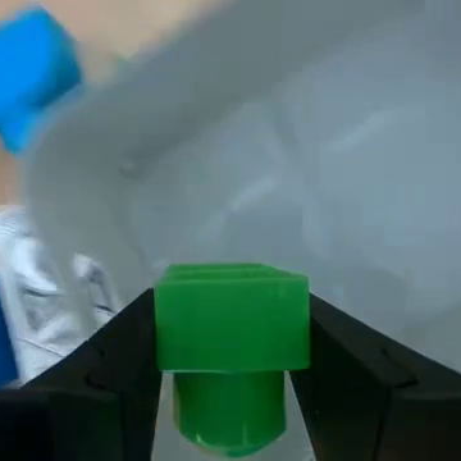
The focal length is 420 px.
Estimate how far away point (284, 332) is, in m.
0.084
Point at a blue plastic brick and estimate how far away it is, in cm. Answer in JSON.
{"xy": [7, 71], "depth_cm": 18.8}
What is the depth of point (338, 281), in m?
0.185
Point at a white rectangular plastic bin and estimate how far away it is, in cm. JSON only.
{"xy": [339, 141], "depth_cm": 18.6}
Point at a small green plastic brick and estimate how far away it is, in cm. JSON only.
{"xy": [232, 306], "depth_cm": 8.5}
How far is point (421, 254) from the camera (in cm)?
17.8
